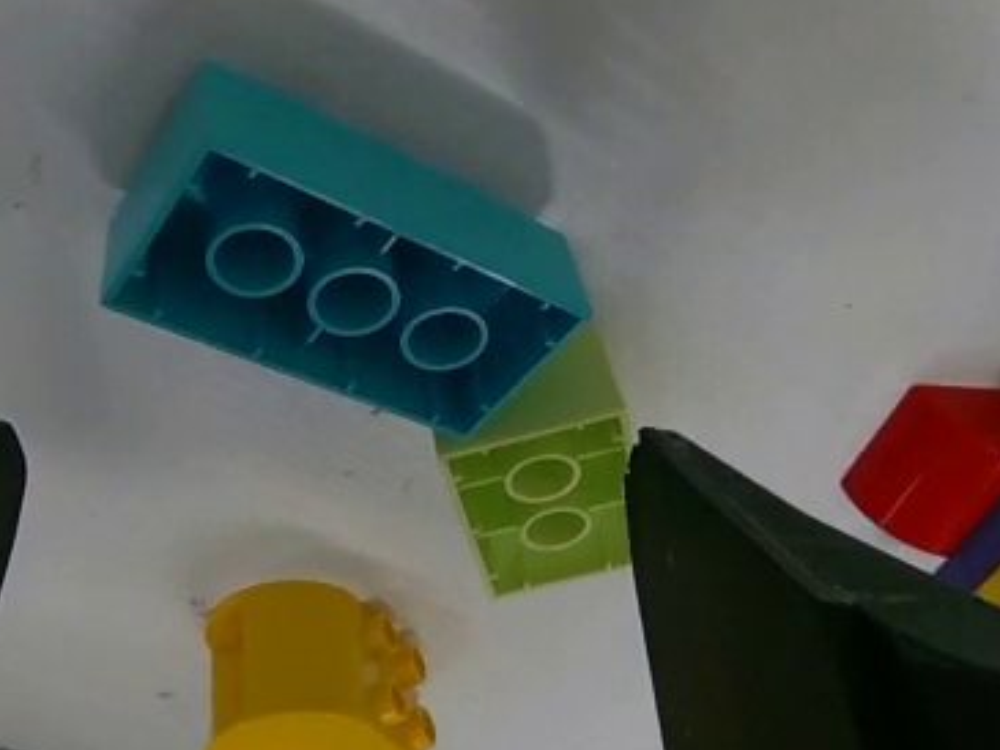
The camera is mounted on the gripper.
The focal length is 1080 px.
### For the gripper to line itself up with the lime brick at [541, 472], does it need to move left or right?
Right

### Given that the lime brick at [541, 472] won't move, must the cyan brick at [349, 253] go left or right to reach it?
Right

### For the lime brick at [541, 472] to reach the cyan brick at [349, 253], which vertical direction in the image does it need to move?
Up

